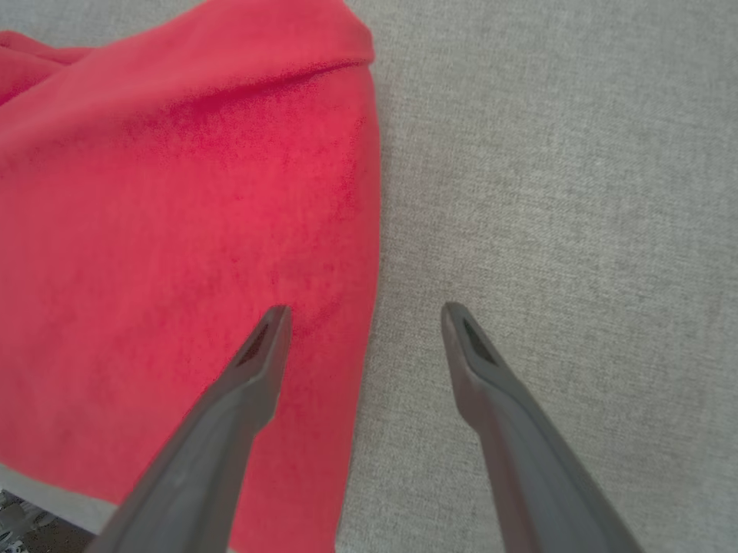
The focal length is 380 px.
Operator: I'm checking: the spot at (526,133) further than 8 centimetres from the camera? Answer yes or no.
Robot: yes
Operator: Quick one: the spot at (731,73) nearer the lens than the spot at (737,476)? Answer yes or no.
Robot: no
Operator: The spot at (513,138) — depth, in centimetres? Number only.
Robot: 13.9
